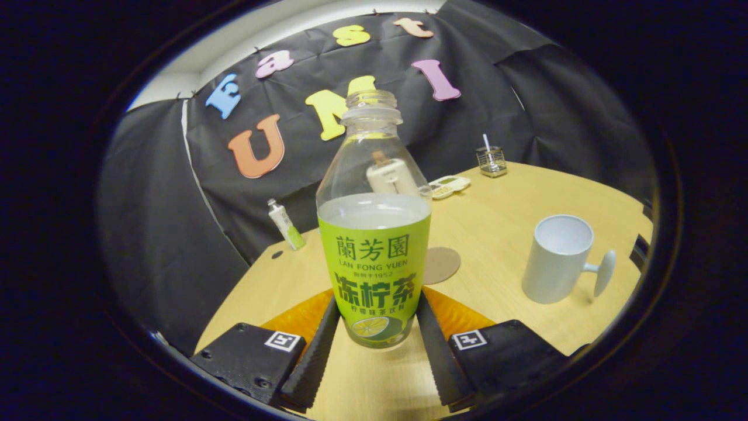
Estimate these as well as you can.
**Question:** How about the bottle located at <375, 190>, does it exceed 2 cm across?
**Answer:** Yes.

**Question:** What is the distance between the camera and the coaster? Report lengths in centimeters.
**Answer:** The estimated depth of the coaster from the camera is 31.3 cm.

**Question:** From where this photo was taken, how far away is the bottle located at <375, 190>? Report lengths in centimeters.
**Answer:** The bottle located at <375, 190> has a depth from the camera of 8.4 cm.

